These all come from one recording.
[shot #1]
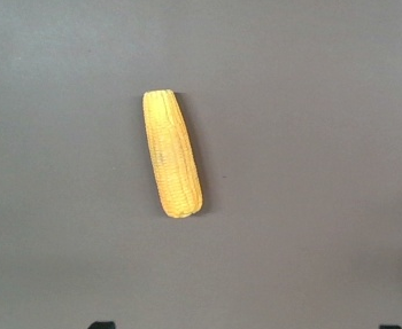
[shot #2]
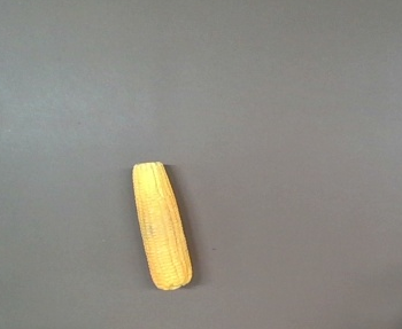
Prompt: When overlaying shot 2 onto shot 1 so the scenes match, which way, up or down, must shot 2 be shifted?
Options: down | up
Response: up

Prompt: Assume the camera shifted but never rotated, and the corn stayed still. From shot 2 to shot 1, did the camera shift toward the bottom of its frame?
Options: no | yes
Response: yes

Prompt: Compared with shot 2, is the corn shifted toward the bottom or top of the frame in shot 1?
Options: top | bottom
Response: top

